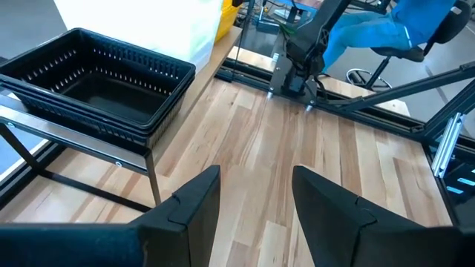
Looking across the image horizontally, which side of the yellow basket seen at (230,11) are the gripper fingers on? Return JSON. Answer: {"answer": "right"}
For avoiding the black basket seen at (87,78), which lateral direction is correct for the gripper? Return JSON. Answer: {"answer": "right"}
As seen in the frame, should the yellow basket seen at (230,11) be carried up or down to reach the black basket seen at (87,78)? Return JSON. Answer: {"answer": "down"}
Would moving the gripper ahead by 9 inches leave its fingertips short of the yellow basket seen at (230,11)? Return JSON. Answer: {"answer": true}
